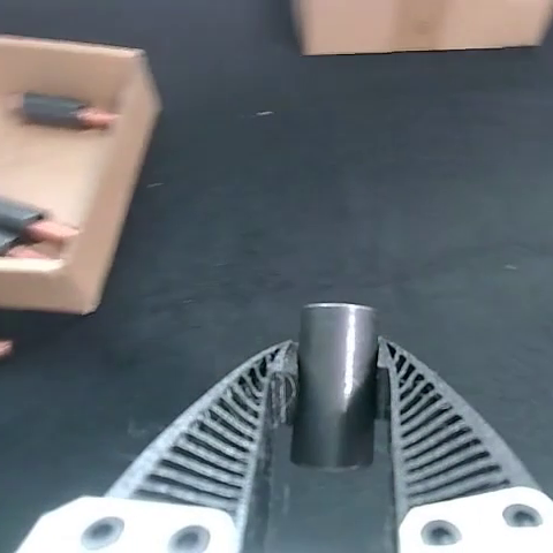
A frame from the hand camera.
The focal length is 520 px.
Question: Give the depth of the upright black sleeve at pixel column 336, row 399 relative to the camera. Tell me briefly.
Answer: Roughly 0.122 m.

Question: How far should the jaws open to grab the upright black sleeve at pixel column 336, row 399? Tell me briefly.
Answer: About 0.019 m.

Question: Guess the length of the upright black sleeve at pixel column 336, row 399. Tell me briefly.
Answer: I'd say 0.038 m.

